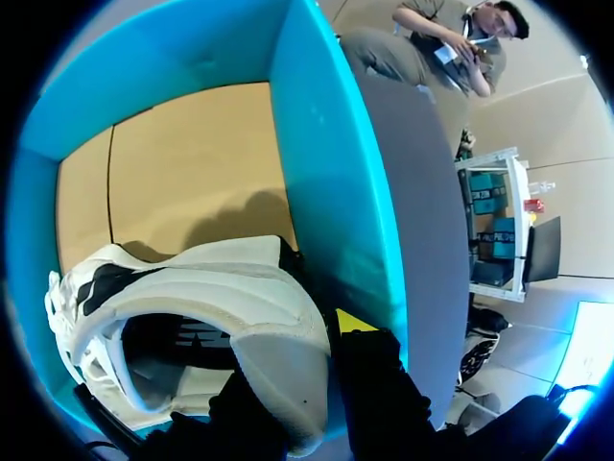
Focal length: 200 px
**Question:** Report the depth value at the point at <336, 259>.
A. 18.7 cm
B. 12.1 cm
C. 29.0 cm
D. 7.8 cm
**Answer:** B

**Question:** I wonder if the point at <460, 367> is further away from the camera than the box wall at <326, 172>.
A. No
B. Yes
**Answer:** B

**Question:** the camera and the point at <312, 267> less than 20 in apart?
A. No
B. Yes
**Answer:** B

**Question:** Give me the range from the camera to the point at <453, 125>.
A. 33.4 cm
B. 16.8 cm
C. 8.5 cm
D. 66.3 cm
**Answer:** D

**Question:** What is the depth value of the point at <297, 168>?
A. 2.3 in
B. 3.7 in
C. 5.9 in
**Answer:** C

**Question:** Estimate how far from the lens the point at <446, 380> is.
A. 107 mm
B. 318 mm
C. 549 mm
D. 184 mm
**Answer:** B

